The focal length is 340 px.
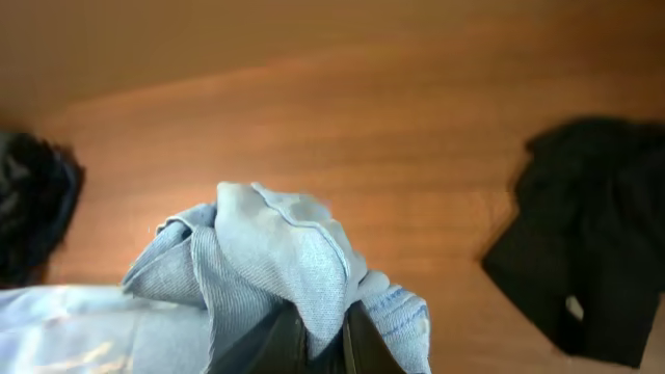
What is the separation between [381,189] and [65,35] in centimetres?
60.4

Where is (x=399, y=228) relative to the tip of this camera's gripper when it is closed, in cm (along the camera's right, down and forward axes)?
(9.1, 2.0, 34.3)

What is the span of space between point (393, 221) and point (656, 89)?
0.364 meters

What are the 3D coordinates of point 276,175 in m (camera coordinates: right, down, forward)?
(-0.081, -0.017, 0.523)

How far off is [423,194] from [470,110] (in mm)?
143

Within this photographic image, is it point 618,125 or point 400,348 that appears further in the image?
point 618,125

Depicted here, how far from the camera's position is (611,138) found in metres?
0.384

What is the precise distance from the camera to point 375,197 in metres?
0.464

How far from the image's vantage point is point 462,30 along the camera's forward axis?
53.3 centimetres

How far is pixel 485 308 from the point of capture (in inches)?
14.75

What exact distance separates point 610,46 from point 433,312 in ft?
1.419

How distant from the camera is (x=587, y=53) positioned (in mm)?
461

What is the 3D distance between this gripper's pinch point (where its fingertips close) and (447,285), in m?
0.341

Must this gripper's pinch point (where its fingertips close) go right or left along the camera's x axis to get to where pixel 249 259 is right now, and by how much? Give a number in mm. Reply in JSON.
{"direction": "left", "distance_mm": 21}

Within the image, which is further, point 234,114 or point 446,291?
point 234,114

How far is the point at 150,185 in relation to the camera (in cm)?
59.1

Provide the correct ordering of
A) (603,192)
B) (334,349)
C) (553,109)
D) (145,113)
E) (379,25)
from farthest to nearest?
(145,113) → (379,25) → (553,109) → (603,192) → (334,349)

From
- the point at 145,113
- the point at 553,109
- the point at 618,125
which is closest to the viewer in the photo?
the point at 618,125

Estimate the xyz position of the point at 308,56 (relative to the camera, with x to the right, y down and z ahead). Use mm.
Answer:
(-38, -232, 605)

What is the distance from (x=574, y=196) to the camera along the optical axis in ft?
1.227

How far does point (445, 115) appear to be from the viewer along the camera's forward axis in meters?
0.483

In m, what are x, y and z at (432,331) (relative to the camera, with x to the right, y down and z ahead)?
(0.117, 0.166, 0.380)

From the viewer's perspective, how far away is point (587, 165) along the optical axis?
378 mm

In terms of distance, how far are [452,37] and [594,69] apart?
198mm

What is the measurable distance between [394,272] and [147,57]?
58.2 centimetres

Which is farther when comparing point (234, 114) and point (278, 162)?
point (234, 114)

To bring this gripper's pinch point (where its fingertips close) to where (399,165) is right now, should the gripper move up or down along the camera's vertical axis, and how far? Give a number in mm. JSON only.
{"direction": "up", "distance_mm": 63}
